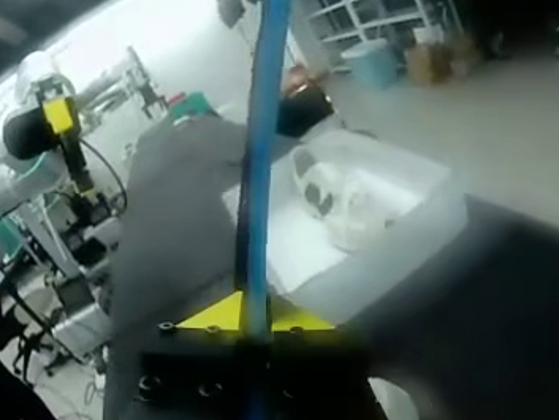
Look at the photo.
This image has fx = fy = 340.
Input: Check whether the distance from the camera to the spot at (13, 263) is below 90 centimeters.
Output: Nope.
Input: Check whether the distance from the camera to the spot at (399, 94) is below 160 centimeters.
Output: Nope.
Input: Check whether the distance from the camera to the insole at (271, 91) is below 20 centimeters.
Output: Yep.
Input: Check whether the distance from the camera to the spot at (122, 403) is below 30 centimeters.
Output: Nope.
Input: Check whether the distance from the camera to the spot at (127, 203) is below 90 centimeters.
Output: Nope.
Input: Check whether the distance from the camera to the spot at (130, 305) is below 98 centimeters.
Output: Yep.
